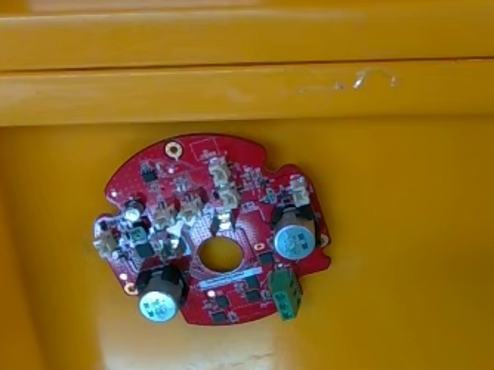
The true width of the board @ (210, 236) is 9.6 cm.
